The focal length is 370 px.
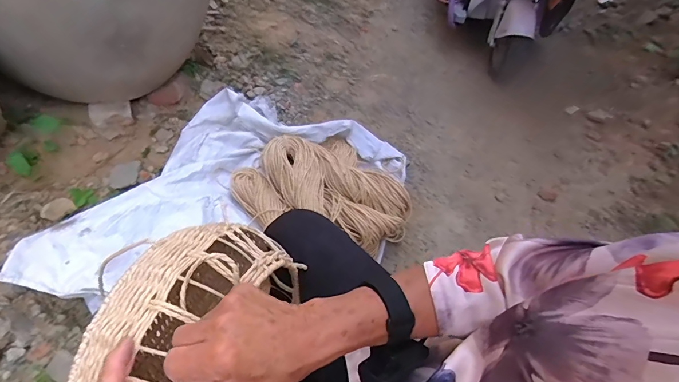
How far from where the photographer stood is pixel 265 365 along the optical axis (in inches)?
10.73

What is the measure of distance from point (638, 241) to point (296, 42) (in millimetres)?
1896

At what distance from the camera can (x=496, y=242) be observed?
1.256 ft

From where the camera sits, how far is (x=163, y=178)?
1019mm

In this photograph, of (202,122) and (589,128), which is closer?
(202,122)

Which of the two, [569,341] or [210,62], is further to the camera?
[210,62]

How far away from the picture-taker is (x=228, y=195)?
1088 mm

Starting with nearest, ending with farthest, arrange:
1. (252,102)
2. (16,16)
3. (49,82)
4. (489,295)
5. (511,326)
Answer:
(511,326) → (489,295) → (16,16) → (49,82) → (252,102)

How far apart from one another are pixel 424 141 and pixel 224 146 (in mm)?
847

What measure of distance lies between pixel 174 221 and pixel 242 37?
1.187m

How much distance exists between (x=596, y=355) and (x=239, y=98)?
1267 millimetres

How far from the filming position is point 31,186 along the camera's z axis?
1.034 meters

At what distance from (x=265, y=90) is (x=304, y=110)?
18.9cm

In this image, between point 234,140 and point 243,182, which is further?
point 234,140

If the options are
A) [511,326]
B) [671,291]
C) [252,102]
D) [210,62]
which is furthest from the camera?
[210,62]

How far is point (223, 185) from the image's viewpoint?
1.124m

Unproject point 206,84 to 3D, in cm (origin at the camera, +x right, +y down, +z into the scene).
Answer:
(-53.5, -42.7, 146.7)

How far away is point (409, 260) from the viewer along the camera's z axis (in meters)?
1.116

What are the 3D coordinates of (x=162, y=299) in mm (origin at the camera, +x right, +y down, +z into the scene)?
(-160, 98, 329)

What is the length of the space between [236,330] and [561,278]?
0.851 feet

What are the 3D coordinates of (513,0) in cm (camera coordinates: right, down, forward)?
(100.8, -110.0, 211.0)

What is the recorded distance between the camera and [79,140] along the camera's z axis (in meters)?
1.165

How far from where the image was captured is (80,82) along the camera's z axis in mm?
1131
